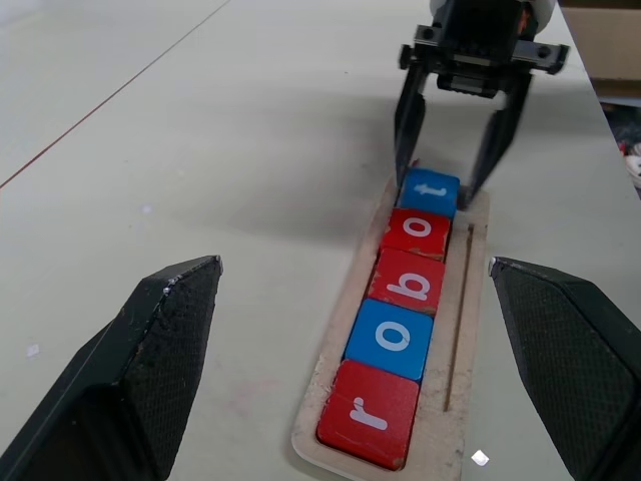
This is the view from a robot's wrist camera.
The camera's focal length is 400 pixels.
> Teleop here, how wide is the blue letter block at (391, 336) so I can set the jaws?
3.1 centimeters
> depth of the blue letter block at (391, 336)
16.5 centimeters
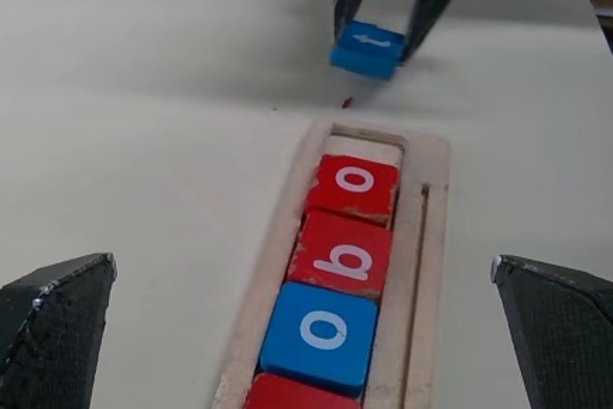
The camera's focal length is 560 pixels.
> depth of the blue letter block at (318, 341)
16.9 centimeters
